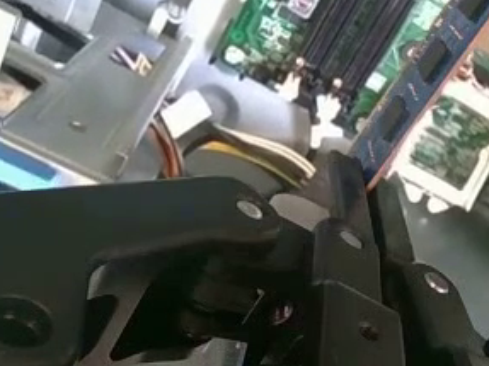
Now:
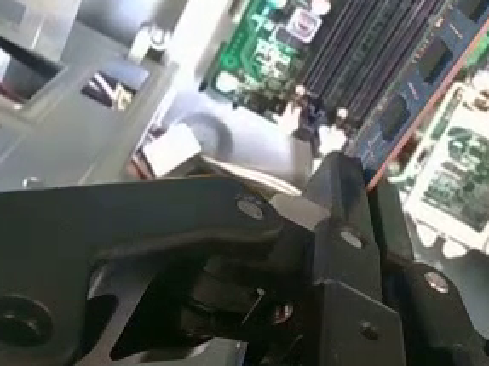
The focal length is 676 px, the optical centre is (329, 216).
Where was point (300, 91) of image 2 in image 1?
[300, 62]
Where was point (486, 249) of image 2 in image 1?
[466, 206]
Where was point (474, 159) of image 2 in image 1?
[456, 125]
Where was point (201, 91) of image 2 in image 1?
[211, 63]
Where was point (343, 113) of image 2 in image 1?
[338, 82]
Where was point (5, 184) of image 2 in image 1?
[55, 125]
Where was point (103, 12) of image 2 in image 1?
out of view
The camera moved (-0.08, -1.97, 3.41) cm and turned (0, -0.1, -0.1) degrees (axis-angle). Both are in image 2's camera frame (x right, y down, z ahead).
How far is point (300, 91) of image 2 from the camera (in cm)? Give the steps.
Same point in image 1: (300, 62)
Lens distortion: small
Without the rotation = (300, 62) rotated by (0, 0.1, 0.1) degrees = (301, 62)
Disparity in y = 62 − 91 = -29 px
Pixels from centre = 62 − 216 = -154 px
Depth = (focal length × move down − pixels from centre × move ahead) / disparity = (676 × (-1.97) − (-154) × 3.41) / (-29) = (-1331.72 − (-525.14)) / (-29) = -806.58 / (-29) = 27.8 cm
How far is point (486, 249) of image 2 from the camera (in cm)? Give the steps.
Same point in image 1: (466, 206)
Lens distortion: small
Without the rotation = (466, 206) rotated by (0, 0.1, 0.1) degrees = (467, 206)
Disparity in y = 206 − 249 = -43 px
Pixels from centre = 206 − 216 = -10 px
Depth = (focal length × move down − pixels from centre × move ahead) / disparity = (676 × (-1.97) − (-10) × 3.41) / (-43) = (-1331.72 − (-34.1)) / (-43) = -1297.62 / (-43) = 30.2 cm
